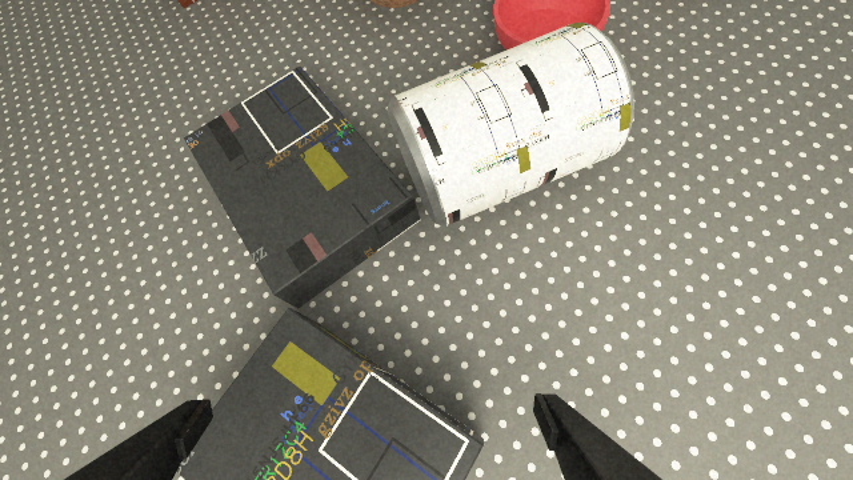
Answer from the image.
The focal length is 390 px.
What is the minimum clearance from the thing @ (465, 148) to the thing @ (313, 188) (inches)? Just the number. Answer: 0.2
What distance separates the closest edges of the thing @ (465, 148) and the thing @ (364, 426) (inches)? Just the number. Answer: 3.0
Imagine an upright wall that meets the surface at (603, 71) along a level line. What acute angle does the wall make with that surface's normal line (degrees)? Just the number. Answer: 25
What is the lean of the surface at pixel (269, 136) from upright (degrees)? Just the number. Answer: 90
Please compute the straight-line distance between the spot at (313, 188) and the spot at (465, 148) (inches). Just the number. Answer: 3.7
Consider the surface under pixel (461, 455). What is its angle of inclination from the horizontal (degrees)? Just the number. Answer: 0
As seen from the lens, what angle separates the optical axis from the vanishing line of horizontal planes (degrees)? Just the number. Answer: 65
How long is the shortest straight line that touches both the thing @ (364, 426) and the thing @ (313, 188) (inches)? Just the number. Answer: 0.6
